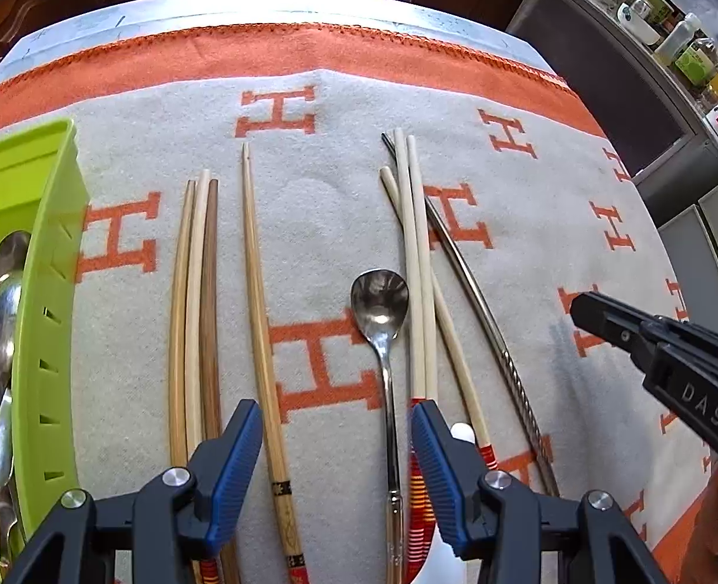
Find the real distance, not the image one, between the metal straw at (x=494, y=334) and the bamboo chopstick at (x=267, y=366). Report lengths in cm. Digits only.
10.8
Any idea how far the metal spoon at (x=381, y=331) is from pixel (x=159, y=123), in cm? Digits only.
17.1
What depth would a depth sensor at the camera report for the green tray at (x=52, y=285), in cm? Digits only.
10.3
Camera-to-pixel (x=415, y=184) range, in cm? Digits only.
18.3
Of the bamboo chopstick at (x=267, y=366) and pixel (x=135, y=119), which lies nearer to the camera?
bamboo chopstick at (x=267, y=366)
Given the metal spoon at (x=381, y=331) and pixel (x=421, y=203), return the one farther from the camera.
pixel (x=421, y=203)
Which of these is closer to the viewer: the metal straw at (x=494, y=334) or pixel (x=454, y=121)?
metal straw at (x=494, y=334)
